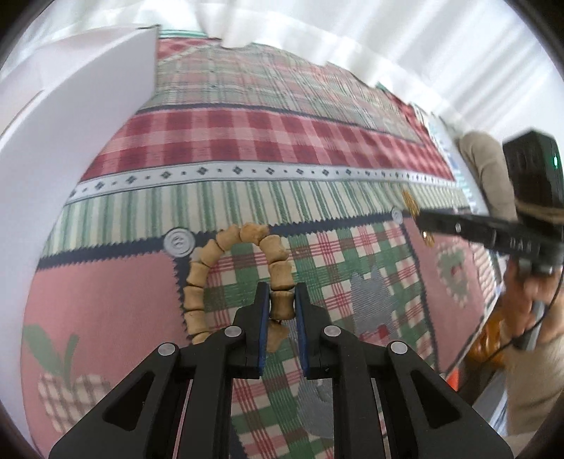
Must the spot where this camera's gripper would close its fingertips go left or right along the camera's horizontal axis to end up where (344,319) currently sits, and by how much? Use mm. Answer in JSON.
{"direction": "right", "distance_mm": 55}

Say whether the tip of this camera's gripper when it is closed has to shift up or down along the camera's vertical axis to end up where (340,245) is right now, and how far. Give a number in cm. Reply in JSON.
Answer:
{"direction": "up", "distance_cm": 2.4}

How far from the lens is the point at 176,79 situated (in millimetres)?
218

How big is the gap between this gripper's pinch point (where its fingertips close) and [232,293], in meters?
0.041

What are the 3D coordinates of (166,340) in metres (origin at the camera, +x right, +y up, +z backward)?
(-0.077, -0.072, -0.121)

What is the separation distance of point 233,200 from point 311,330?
12.9 centimetres

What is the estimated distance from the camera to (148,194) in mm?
154

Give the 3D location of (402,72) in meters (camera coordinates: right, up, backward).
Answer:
(0.339, 0.444, -0.405)

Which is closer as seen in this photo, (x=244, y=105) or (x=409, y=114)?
(x=244, y=105)

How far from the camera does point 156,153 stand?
0.169 metres

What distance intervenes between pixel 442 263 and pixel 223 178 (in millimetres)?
309

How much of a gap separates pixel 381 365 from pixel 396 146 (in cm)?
37.6

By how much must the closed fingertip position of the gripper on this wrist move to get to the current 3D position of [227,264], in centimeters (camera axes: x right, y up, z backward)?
(-3.9, 1.2, -2.7)

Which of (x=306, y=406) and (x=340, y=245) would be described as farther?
(x=340, y=245)

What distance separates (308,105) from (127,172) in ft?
0.847

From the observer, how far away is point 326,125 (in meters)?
0.273

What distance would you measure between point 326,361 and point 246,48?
18.96 inches

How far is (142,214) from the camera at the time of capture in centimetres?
14.6

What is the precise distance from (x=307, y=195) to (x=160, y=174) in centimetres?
13.8

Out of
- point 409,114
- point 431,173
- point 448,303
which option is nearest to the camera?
point 448,303

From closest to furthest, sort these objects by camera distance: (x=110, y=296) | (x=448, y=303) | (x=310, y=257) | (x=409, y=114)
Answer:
(x=110, y=296), (x=310, y=257), (x=448, y=303), (x=409, y=114)

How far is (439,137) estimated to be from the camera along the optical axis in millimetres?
511

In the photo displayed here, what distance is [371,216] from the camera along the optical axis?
22.8 cm

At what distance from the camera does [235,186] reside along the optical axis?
0.185 meters

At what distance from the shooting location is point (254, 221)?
0.179 meters

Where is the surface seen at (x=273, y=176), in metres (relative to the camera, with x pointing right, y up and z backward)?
(-0.006, 0.055, -0.204)

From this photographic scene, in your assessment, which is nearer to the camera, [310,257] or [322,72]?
[310,257]
